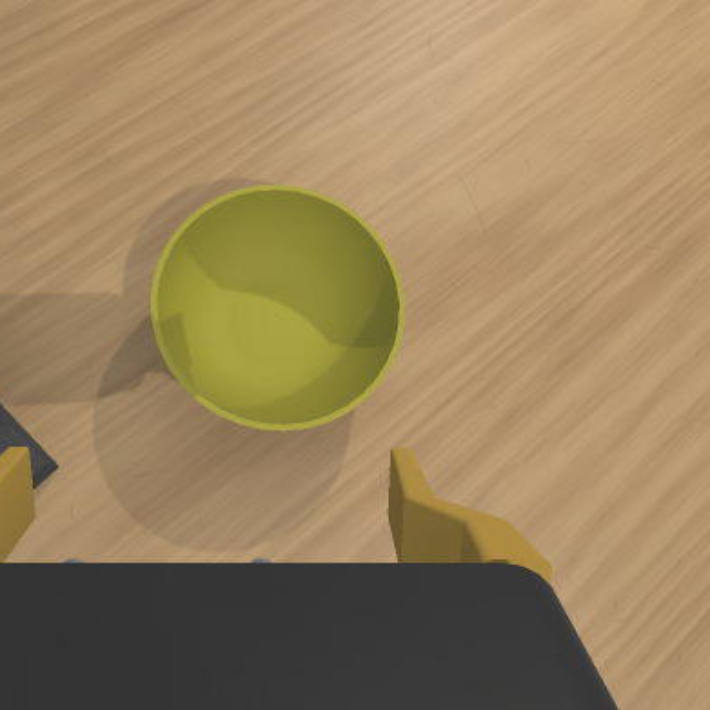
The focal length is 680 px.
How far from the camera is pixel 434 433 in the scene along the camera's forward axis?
1.284ft

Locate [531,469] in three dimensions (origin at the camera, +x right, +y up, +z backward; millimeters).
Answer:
(100, -64, -399)

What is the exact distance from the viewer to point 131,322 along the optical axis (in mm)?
367

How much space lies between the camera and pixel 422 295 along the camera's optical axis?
0.406m

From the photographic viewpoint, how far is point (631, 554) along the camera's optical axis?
402 mm

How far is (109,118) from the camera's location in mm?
386

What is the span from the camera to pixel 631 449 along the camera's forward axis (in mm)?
415

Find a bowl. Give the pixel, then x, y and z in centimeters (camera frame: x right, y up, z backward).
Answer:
(278, 307), at (-4.3, 2.7, -38.2)

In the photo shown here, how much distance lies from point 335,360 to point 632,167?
24.7 centimetres

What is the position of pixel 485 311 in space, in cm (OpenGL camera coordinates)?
(7.8, 2.7, -41.3)

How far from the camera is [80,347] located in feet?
1.176

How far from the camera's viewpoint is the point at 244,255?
37.7cm
